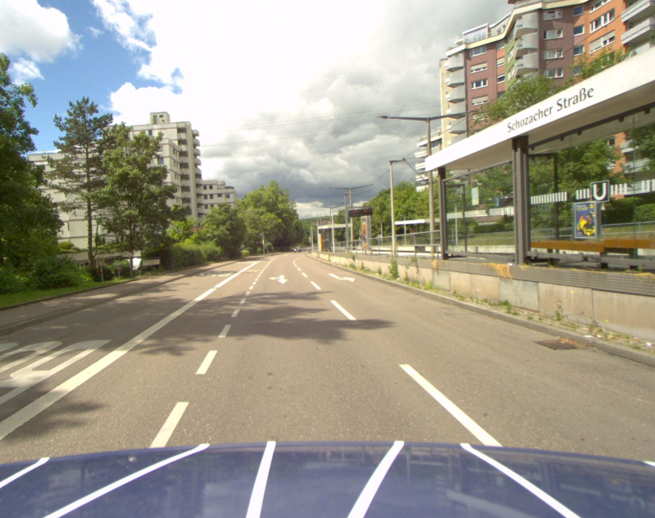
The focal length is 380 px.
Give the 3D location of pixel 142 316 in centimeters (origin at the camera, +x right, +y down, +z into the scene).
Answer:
(-490, 150, 934)

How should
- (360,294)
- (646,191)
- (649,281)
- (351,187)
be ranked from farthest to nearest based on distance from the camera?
(351,187) > (360,294) > (649,281) > (646,191)

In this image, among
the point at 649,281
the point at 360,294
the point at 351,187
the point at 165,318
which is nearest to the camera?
the point at 649,281

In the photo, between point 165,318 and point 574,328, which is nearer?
point 574,328

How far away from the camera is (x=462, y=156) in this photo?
9.98 metres

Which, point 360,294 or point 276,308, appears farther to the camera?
point 360,294

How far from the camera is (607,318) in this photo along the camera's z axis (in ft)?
20.6

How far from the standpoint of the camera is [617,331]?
6069 mm

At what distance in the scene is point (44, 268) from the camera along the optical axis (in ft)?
52.3

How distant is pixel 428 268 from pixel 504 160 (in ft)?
12.9

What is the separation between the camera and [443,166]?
11.0 meters

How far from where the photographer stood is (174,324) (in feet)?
27.4

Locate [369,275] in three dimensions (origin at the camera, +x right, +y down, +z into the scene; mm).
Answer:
(1879, 783, 18935)

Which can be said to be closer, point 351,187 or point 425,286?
point 425,286

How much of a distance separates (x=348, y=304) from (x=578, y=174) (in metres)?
31.5

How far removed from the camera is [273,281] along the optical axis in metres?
18.3

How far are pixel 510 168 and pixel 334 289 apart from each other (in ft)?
24.6

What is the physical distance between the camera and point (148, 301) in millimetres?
12133

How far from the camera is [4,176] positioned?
17.6 m

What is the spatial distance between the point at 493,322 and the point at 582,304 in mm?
1696

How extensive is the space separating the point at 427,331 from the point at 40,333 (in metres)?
8.11

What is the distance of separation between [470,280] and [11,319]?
1151cm

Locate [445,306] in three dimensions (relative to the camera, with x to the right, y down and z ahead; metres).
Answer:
(2.86, 1.19, 10.12)
